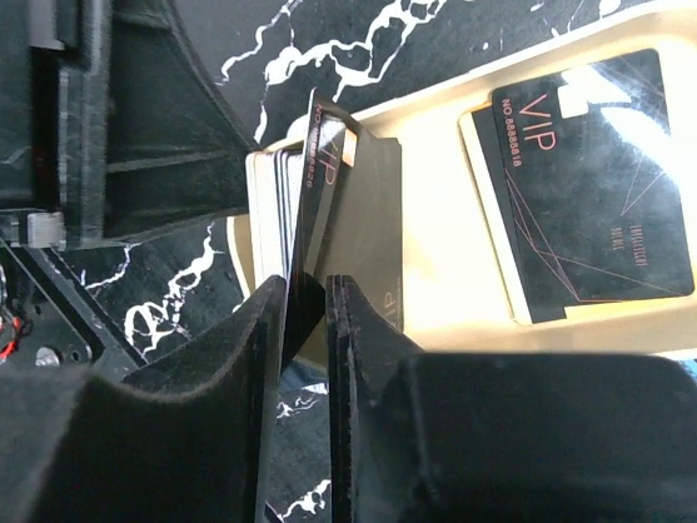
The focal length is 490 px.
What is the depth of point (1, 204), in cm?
11.2
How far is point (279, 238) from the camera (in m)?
0.165
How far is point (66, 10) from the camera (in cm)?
11.0
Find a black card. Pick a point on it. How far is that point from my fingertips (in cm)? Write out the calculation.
Where the fingertips would meet: pixel (305, 282), depth ≈ 14.9 cm
Black card: pixel (588, 163), depth ≈ 17.3 cm
Forward = object depth - fingertip depth = 17.3 - 14.9 = 2.4 cm
Right of the fingertips ≈ 9.9 cm
Down from the fingertips ≈ -3.9 cm
Straight-line distance = √(forward² + right² + down²) = √(2.4² + 9.9² + (-3.9)²) = 10.9 cm
